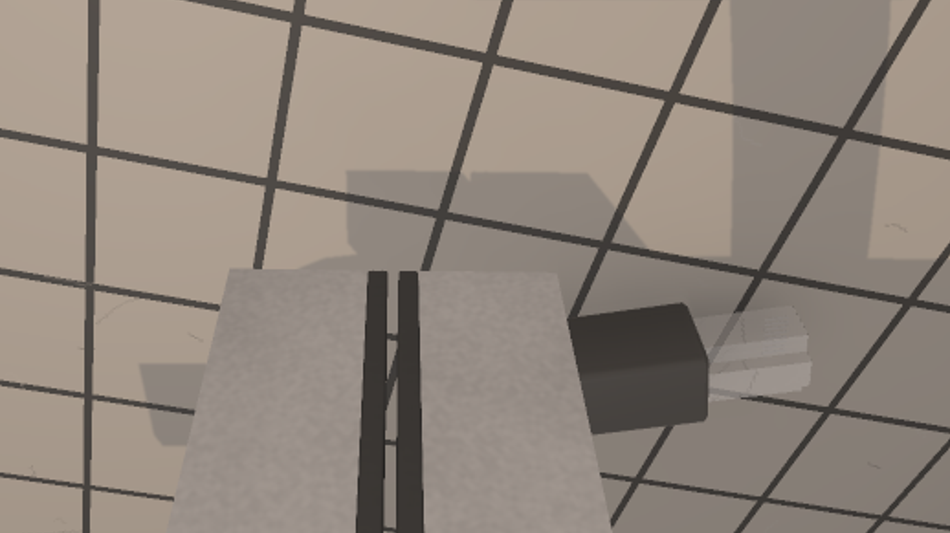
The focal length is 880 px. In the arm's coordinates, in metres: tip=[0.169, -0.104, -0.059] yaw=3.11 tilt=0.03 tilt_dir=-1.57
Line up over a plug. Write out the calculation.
Plug: at (683, 363)
Where the gripper would land: (395, 132)
Gap right in the picture ≈ 0.042 m
Gap up in the picture ≈ -0.030 m
Picture right, in the arm's axes = (cos(yaw), sin(yaw)) = (cos(3.11), sin(3.11)) = (-1.000, 0.032)
Picture up, in the arm's axes = (-sin(yaw), cos(yaw)) = (-0.032, -1.000)
Move = gap right × picture right + gap up × picture up = 0.042 × (-1.000, 0.032) + (-0.030) × (-0.032, -1.000) = (-0.041, 0.031) m
New position = tip + move = (0.169, -0.104) + (-0.041, 0.031) = (0.128, -0.073) m
Length of the move = √((-0.041)² + 0.031²) = 0.051 m
Lined up to begin with (within 0.02 m)? 0.051 ≥ 0.02, so no
